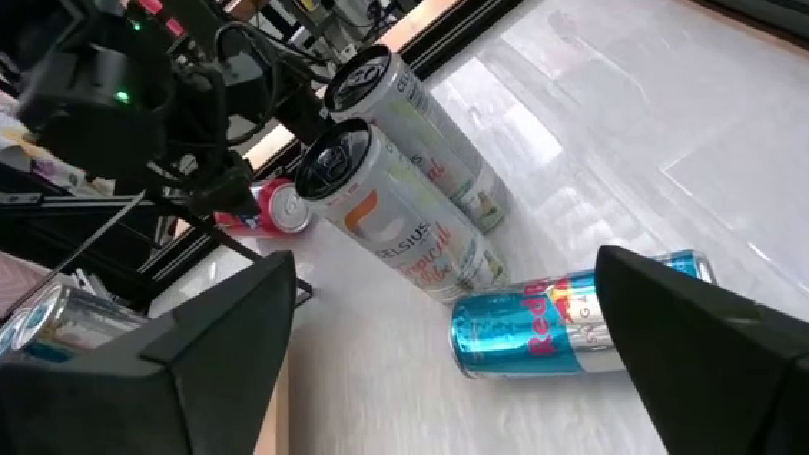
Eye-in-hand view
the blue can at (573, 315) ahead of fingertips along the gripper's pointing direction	9.8 cm
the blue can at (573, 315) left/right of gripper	right
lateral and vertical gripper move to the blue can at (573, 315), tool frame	7.5 cm to the right / 8.0 cm down
